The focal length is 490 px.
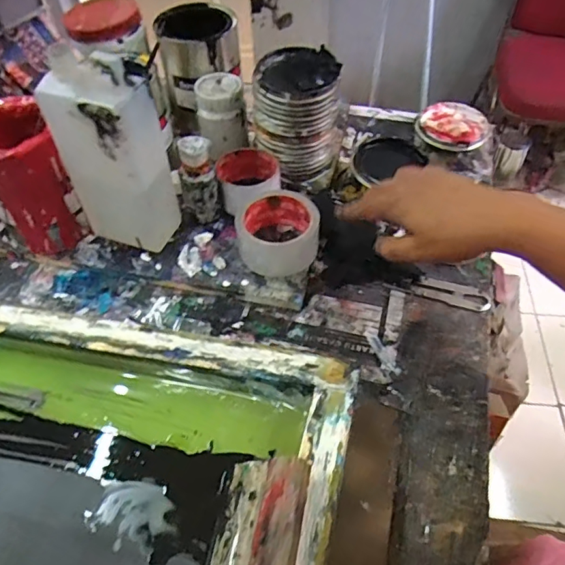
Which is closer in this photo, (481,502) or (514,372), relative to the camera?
(481,502)

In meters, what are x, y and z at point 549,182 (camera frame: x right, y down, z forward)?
(1.037, -0.389, 1.919)

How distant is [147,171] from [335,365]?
343 millimetres

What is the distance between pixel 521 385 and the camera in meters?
0.58

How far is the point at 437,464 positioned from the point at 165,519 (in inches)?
9.53

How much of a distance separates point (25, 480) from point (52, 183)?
298 mm

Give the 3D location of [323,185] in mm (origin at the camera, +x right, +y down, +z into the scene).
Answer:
(55, -131, 667)

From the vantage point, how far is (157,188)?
605mm

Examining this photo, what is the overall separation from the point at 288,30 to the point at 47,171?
35.2 centimetres

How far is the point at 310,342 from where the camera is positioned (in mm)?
529

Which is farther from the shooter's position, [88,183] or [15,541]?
[88,183]

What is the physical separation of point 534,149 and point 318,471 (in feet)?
6.23

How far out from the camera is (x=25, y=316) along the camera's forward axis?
1.593ft

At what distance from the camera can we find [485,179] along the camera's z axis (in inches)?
27.51

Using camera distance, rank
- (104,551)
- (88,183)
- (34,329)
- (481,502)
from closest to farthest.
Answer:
1. (104,551)
2. (481,502)
3. (34,329)
4. (88,183)

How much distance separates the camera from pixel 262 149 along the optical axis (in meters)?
0.64

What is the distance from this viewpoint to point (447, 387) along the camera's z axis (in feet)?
1.62

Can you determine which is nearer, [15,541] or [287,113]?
[15,541]

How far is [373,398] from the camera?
49.2 centimetres

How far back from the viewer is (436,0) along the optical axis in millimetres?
1649

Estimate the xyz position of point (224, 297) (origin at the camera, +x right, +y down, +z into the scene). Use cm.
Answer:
(-6.7, 1.8, 56.5)

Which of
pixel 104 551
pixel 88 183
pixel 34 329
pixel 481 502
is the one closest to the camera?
pixel 104 551

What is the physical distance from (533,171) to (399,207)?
174.5 centimetres
